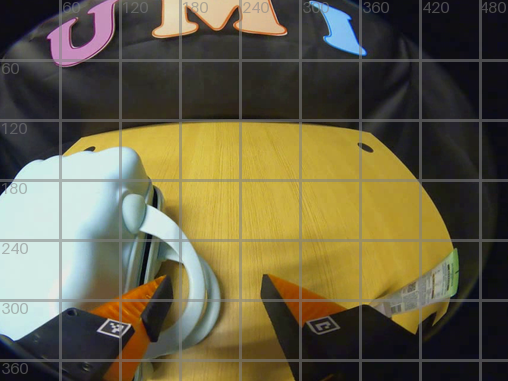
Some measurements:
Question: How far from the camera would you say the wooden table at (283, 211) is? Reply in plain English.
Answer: The wooden table at (283, 211) lies at roughly 30.9 cm from the camera.

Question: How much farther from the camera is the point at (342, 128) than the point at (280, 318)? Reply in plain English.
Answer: Relative to the camera, the point at (342, 128) is deeper than the point at (280, 318) by 53.2 cm.

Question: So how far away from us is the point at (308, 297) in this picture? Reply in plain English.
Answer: The distance between the lens and the point at (308, 297) is 10.7 cm.

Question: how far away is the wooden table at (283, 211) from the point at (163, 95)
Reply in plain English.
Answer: distance from the point at (163, 95) to the wooden table at (283, 211) is roughly 48.9 cm

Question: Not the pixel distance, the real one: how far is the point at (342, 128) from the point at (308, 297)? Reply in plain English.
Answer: The 3D distance between the point at (342, 128) and the point at (308, 297) comes to 69.3 cm.

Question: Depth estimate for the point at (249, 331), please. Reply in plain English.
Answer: The point at (249, 331) has a depth from the camera of 16.1 cm.

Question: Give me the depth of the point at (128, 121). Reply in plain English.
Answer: Along the camera's viewing axis, the point at (128, 121) is 49.0 cm out.

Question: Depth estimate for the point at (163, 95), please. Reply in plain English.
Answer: The z-distance from the camera to the point at (163, 95) is 44.4 cm.

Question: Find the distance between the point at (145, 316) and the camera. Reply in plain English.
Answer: The range from the camera to the point at (145, 316) is 7.1 cm.

